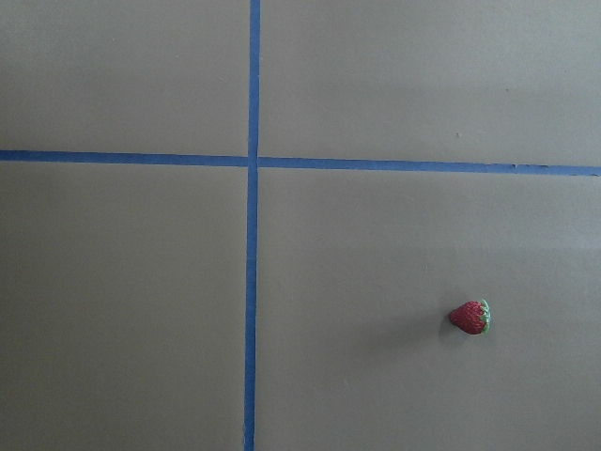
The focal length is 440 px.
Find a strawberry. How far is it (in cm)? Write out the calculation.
Position in the image: (472, 317)
Opposite edges: (453, 323), (489, 313)
Span in the image = √((489 − 453)² + (323 − 313)²) = 37 px
Real span ≈ 3.4 cm
Depth = focal length × real span ÷ span in the image = 440 × 3.4 ÷ 37 = 40.4 cm
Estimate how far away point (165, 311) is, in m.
0.411
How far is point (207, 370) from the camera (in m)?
0.412
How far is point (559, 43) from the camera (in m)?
0.457
